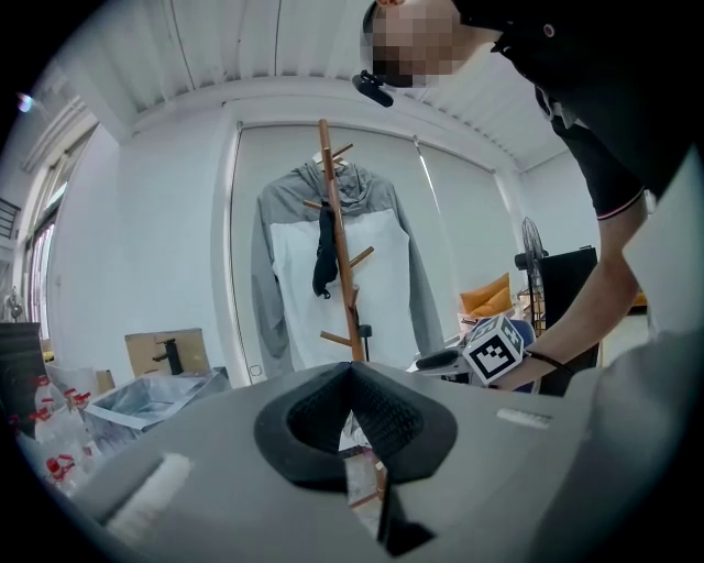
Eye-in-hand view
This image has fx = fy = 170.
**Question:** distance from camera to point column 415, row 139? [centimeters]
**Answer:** 145 cm.

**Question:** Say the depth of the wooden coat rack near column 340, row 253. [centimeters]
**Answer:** 45 cm.

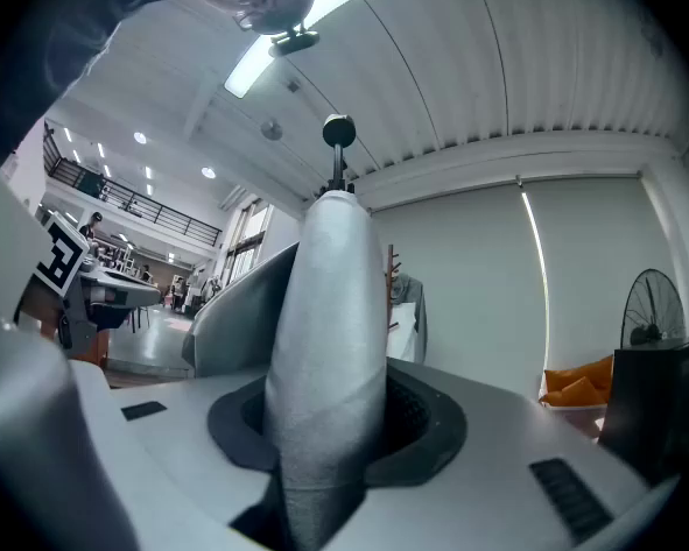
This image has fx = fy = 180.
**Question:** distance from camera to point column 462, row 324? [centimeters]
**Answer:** 131 cm.

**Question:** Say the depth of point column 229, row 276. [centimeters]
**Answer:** 475 cm.

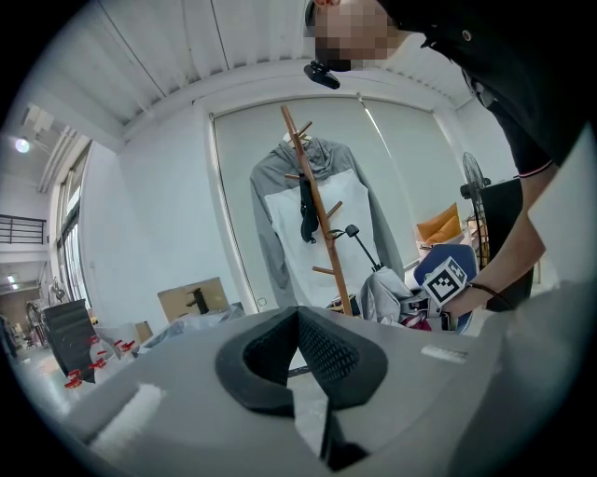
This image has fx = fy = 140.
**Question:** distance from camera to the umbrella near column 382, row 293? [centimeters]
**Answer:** 30 cm.

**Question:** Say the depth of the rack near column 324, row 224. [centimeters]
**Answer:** 52 cm.

